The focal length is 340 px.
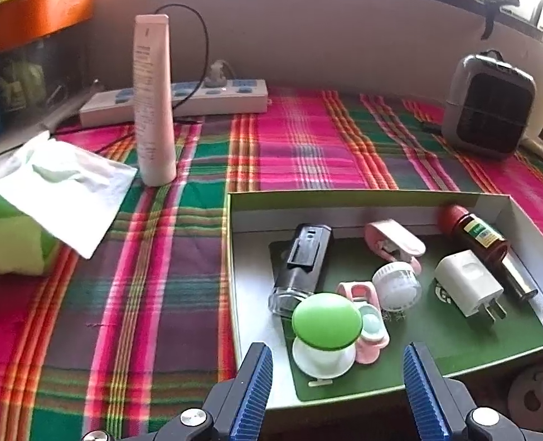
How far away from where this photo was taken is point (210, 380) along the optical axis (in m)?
0.163

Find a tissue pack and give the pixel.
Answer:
[30, 211]

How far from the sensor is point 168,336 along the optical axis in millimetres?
182

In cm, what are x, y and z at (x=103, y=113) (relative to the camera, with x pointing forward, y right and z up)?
(40.1, -22.5, 14.4)

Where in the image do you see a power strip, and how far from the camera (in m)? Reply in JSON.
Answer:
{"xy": [179, 91], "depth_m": 0.421}

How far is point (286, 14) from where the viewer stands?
49.4cm

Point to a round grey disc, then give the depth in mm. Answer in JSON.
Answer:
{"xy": [538, 391], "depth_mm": 128}

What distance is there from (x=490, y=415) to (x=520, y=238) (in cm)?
24.0

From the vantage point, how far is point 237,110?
427mm

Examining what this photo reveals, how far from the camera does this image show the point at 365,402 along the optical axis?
12.5 cm

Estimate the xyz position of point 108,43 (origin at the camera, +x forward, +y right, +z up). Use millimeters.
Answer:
(521, -311, 328)

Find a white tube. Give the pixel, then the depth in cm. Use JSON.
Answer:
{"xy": [153, 100], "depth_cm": 24.8}

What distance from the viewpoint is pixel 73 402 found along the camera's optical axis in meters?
0.146

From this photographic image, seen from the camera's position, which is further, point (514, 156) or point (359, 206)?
point (514, 156)

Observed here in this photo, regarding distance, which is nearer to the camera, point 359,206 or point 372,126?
point 359,206

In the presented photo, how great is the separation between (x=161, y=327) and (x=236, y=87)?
34.9 centimetres

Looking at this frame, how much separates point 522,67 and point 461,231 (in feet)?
1.659

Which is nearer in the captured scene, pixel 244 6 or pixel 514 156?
pixel 514 156

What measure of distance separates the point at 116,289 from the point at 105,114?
29.3cm

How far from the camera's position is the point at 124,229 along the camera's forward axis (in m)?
0.251

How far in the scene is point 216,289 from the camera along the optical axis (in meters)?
0.209

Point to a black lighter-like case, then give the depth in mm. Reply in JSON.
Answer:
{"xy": [304, 257], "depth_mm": 201}

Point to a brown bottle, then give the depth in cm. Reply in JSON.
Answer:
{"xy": [475, 231], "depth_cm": 21.6}
